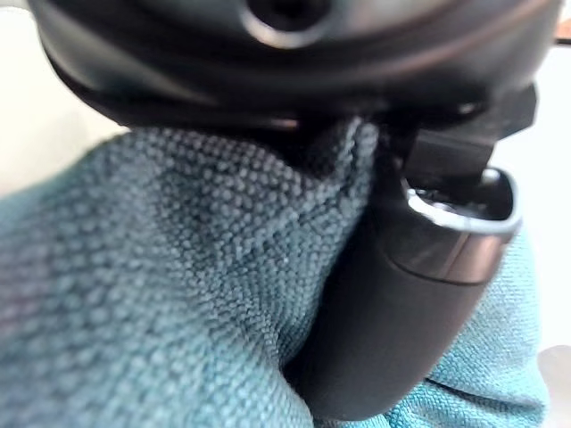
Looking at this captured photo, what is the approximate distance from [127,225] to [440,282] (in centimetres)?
5.7

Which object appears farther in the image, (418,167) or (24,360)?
(418,167)

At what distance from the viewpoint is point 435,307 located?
5.4 cm

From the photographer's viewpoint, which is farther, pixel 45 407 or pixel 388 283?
pixel 388 283

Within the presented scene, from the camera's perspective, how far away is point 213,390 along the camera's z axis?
1.81 inches

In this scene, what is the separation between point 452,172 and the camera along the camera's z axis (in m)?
0.054

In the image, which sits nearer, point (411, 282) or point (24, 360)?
point (24, 360)

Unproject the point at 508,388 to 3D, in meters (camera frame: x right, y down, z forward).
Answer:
(0.065, 0.048, 0.080)

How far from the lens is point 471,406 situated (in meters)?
0.080

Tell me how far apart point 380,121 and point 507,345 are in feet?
0.249

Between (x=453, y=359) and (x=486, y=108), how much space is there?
6.6cm

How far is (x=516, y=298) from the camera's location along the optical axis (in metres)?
0.075

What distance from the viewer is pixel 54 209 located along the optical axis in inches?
1.53

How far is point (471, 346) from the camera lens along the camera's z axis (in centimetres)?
7.5

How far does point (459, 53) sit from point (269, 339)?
2.39 inches

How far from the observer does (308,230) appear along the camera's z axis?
0.051 metres

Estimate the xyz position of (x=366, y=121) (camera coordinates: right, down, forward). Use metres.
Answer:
(0.013, -0.021, 0.051)

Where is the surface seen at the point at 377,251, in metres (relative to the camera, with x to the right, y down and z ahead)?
(0.016, 0.004, 0.051)

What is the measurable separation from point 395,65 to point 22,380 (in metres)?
0.066

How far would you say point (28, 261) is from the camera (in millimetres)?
36
